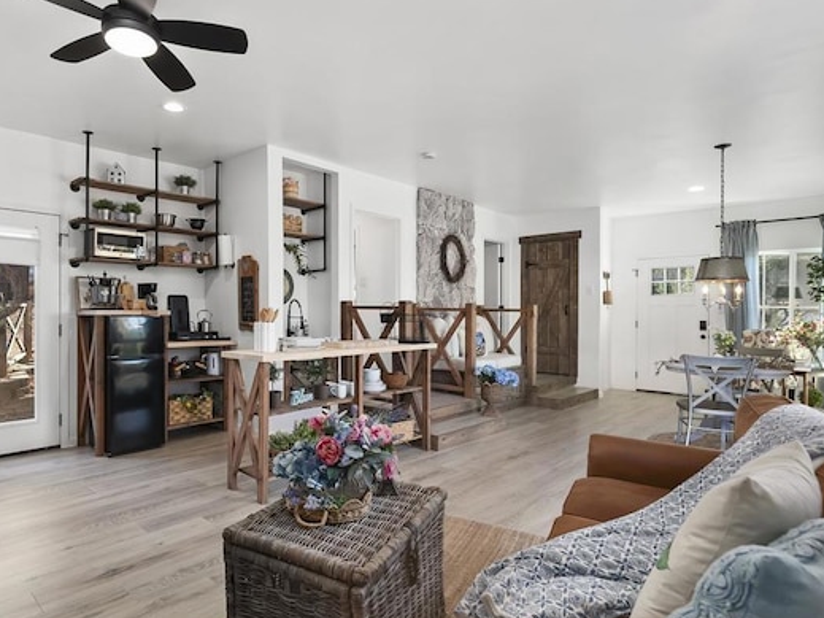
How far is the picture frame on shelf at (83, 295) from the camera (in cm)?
476.6
